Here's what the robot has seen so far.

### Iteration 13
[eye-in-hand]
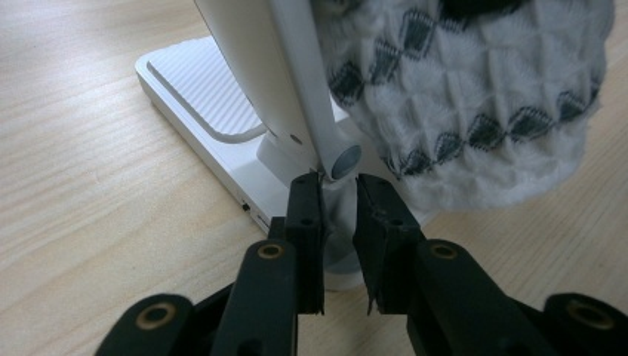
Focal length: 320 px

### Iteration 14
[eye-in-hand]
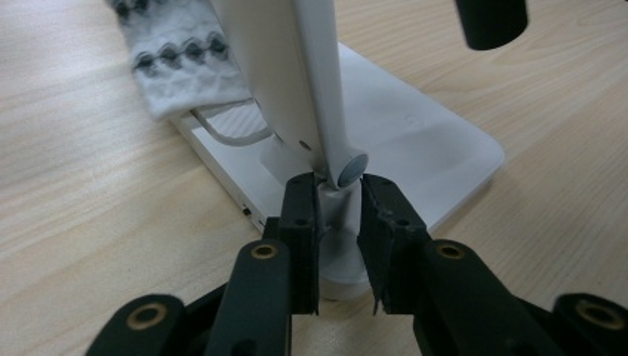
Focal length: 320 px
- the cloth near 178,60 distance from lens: 13.9 cm
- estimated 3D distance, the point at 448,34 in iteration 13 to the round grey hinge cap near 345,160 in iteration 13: 3.9 cm
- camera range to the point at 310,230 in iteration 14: 7.0 cm
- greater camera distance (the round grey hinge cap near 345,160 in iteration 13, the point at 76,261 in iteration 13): the point at 76,261 in iteration 13
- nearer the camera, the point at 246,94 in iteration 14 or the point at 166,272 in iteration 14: the point at 166,272 in iteration 14
